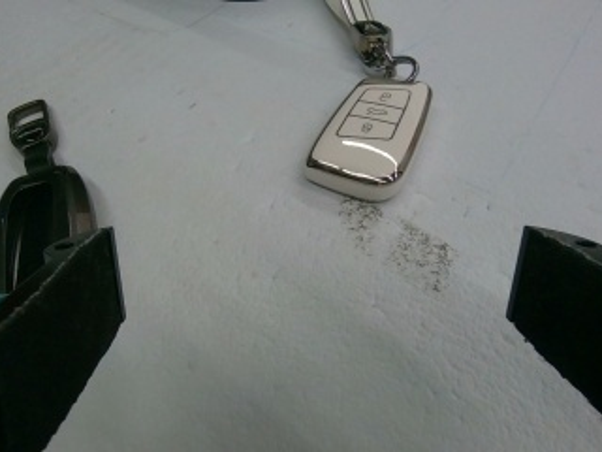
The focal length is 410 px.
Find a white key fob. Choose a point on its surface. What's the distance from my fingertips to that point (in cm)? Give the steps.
Where the fingertips would meet: pixel (302, 249), depth ≈ 11.2 cm
White key fob: pixel (364, 149), depth ≈ 16.6 cm
Forward = object depth - fingertip depth = 16.6 - 11.2 = 5.4 cm
Right of the fingertips ≈ 2.9 cm
Down from the fingertips ≈ -3.7 cm
Distance = sqrt(forward^2 + right^2 + down^2) = sqrt(5.4^2 + 2.9^2 + (-3.7)^2) = 7.2 cm
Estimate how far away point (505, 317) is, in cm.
13.8
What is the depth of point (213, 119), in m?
0.209
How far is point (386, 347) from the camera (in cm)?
13.6
